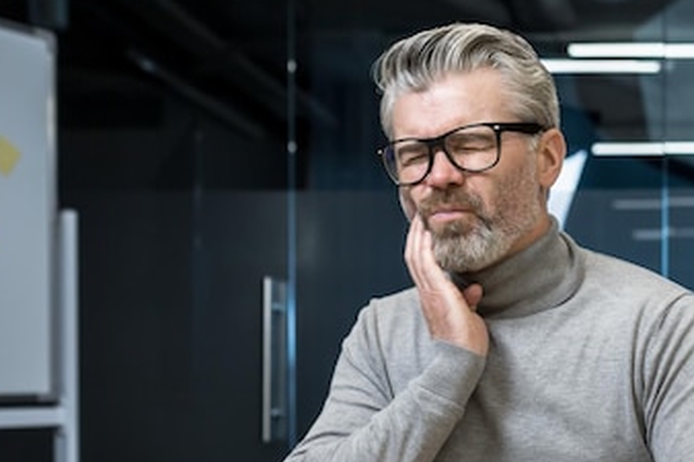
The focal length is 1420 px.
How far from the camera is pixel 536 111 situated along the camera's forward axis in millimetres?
1780

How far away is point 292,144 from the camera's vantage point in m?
3.92

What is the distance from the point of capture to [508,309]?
1806 mm

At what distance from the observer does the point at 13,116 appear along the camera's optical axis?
3567 mm

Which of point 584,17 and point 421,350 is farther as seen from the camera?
point 584,17

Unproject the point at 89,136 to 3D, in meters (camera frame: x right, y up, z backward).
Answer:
(-0.71, 0.26, -4.00)

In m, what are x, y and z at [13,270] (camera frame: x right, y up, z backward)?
(-0.82, -0.10, -3.52)

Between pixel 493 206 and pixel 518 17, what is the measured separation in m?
2.21

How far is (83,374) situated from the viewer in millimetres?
4006

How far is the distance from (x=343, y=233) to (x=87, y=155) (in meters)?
0.75

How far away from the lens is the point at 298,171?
3923 mm

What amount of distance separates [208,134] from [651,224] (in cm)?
124

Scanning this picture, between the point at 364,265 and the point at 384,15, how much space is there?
69cm

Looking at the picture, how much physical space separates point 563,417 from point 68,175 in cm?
254

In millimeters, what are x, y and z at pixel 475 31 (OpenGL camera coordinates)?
(159, 247, -1760)

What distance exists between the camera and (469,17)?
392cm

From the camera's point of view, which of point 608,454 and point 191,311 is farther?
point 191,311

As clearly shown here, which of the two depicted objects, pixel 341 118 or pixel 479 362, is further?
pixel 341 118

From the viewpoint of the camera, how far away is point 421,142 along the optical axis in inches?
68.3

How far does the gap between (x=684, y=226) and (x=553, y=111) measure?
2.09m

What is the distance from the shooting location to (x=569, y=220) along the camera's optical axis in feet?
12.5
